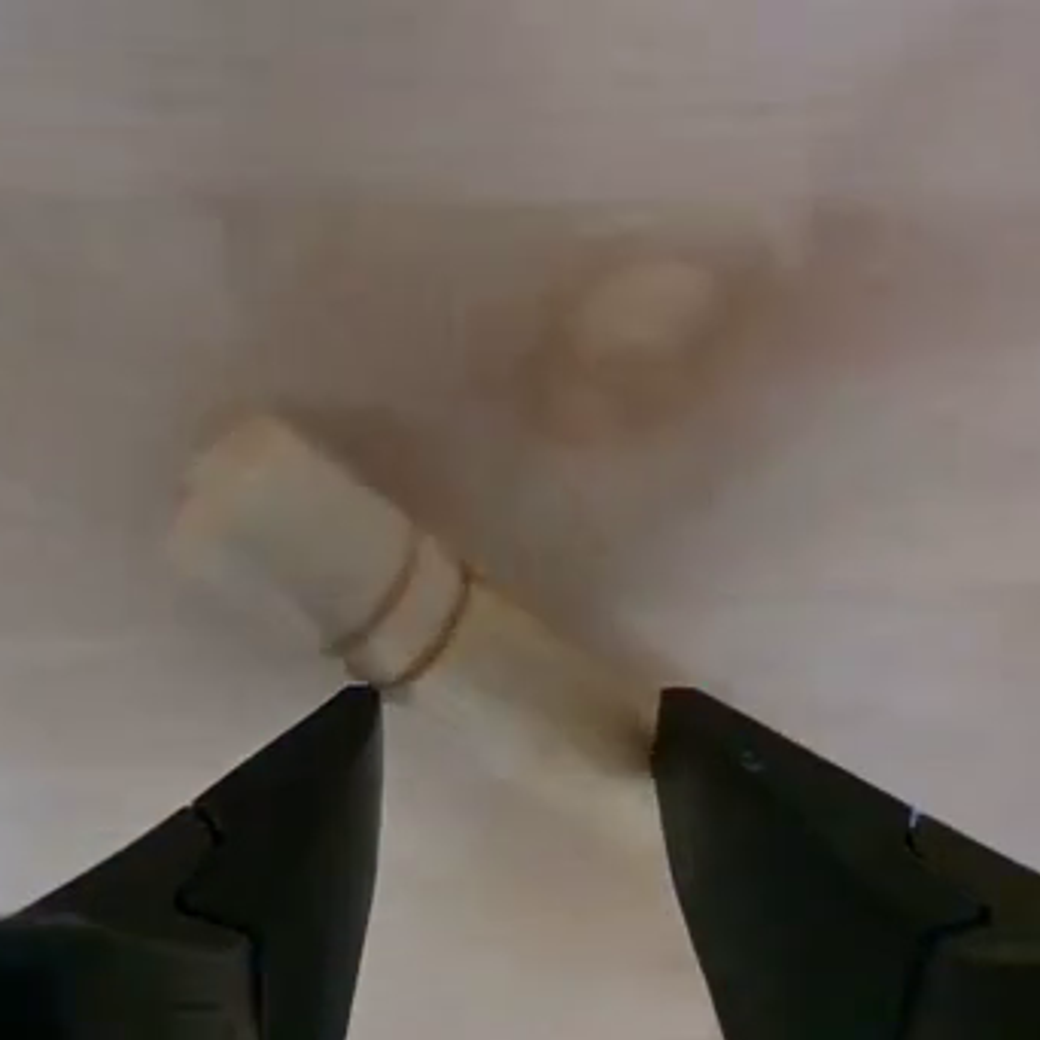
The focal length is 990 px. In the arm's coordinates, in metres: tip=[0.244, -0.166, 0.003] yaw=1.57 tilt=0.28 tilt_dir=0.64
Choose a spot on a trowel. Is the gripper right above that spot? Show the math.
Trowel: at (372, 594)
Where the gripper would land: (497, 675)
Gap right in the picture ~ -0.014 m
Gap up in the picture ~ 0.012 m
Picture right, in the arm's axes = (cos(yaw), sin(yaw)) = (cos(1.57), sin(1.57)) = (0.001, 1.000)
Picture up, in the arm's axes = (-sin(yaw), cos(yaw)) = (-1.000, 0.001)
Move = gap right * picture right + gap up * picture up = -0.014 * (0.001, 1.000) + 0.012 * (-1.000, 0.001) = (-0.012, -0.014) m
Target = tip + move = (0.244, -0.166) + (-0.012, -0.014) = (0.232, -0.180) m
Distance to move = sqrt((-0.012)**2 + (-0.014)**2) = 0.018 m
Lined up (within 0.02 m)? 0.018 < 0.02, so yes
